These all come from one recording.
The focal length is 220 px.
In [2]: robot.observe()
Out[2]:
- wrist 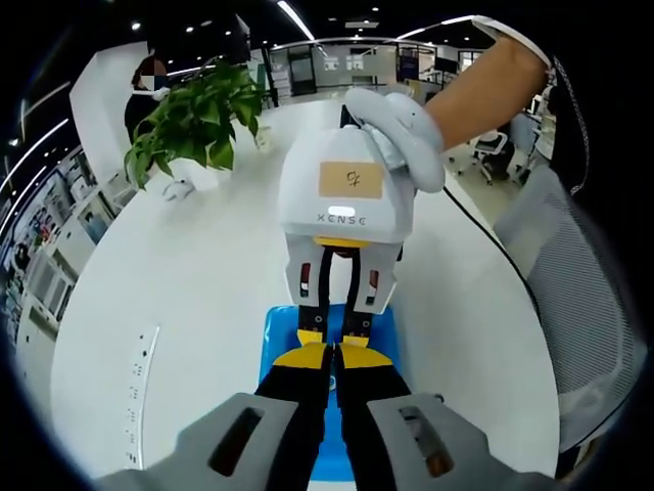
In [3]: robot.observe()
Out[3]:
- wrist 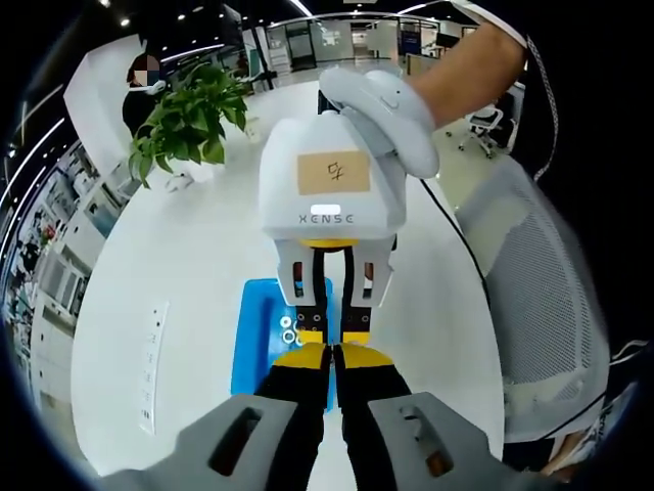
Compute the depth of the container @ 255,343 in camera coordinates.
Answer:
268mm
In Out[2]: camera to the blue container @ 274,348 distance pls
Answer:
187mm
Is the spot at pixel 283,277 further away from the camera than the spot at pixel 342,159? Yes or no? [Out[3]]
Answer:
yes
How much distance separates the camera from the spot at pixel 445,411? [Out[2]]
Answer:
43mm
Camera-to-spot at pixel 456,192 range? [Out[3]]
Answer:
1404mm
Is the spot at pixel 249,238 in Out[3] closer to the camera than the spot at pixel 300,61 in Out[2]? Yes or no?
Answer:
yes
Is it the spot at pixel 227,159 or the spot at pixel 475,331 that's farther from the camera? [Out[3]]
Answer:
the spot at pixel 227,159
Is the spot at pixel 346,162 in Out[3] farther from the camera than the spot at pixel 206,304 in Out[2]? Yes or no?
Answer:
no
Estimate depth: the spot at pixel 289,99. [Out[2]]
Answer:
4420mm
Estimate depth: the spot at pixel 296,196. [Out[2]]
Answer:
87mm
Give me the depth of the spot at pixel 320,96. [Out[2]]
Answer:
4258mm
